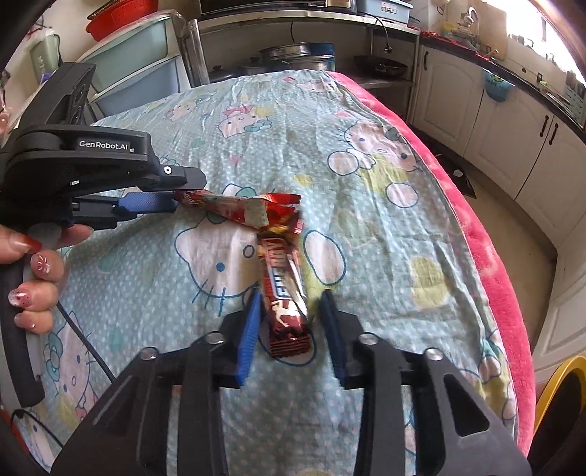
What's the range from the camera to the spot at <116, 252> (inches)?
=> About 6.0 in from the camera.
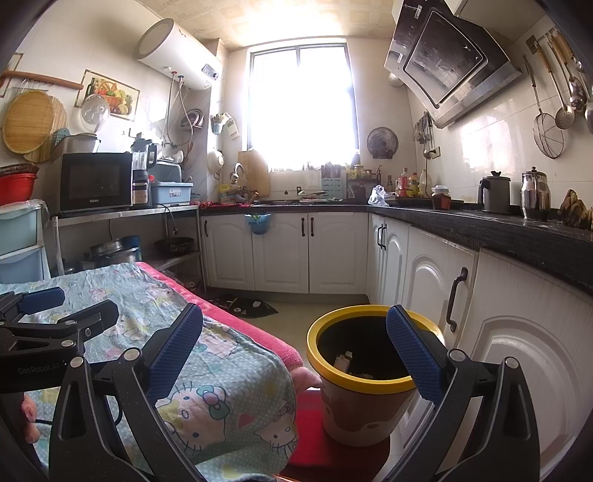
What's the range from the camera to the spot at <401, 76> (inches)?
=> About 43.0 in from the camera.
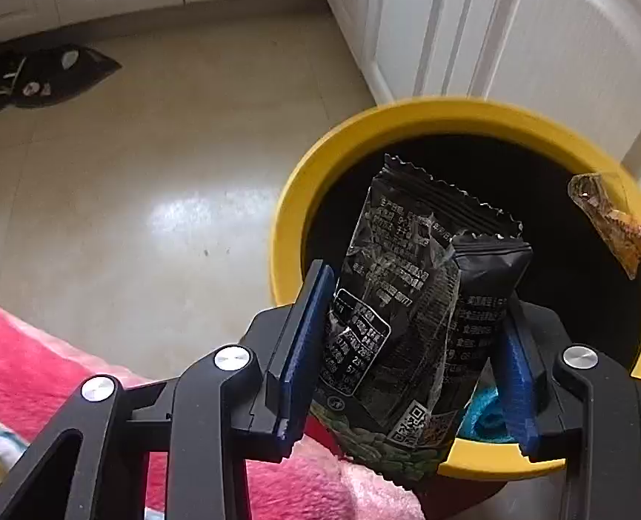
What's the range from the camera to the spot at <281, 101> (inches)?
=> About 42.2 in from the camera.
